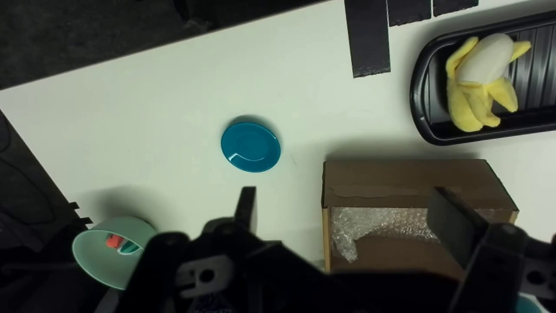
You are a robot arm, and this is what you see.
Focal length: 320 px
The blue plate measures 0.10 m across.
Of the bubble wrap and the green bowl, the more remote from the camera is the green bowl.
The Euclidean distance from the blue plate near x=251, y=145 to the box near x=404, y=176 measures 0.24 m.
